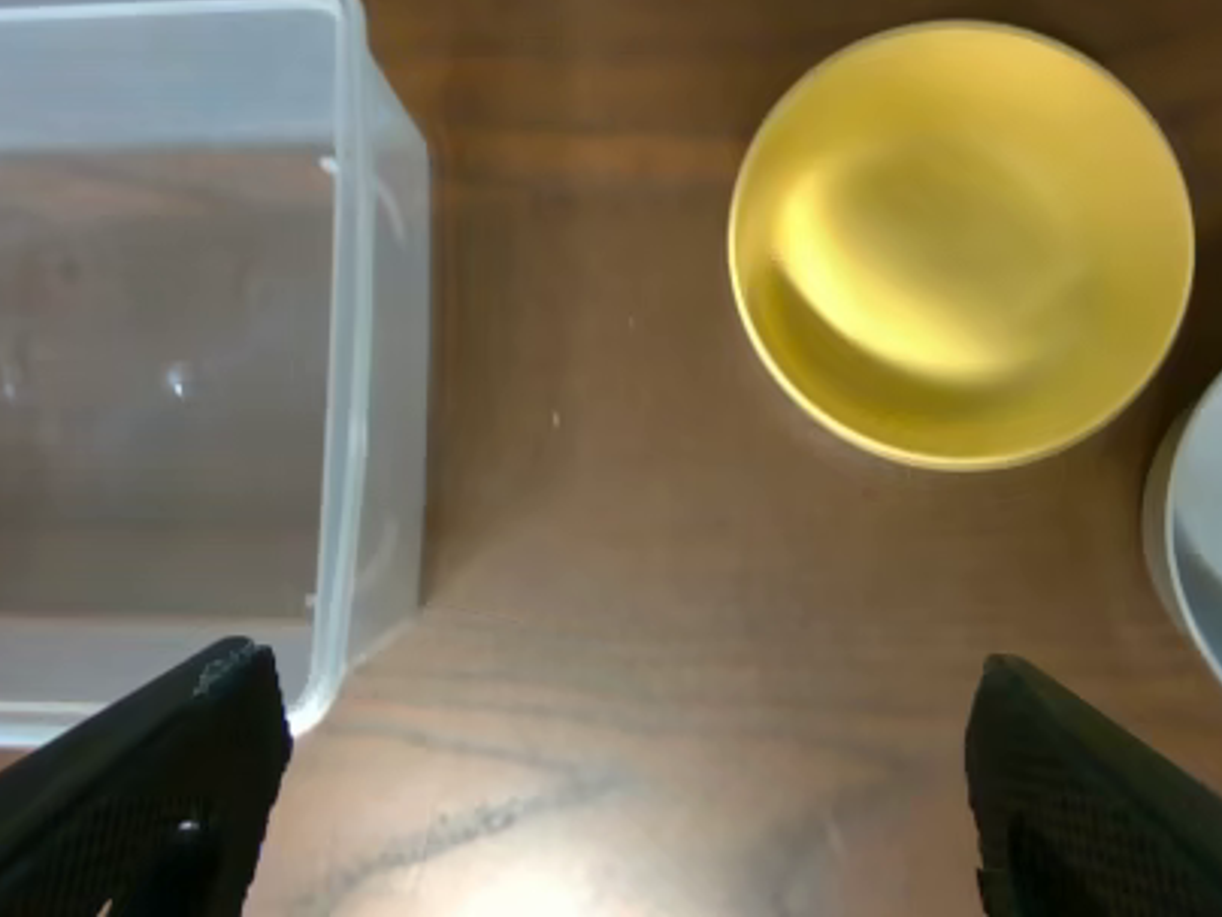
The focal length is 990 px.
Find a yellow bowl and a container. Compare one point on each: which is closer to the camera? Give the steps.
Yellow bowl: at (960, 222), depth ≈ 30.1 cm
Container: at (46, 316), depth ≈ 33.2 cm
Comparison: 30.1 < 33.2
Closer: yellow bowl
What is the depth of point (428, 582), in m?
0.308
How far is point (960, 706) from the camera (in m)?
0.286
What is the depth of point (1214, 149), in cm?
29.7
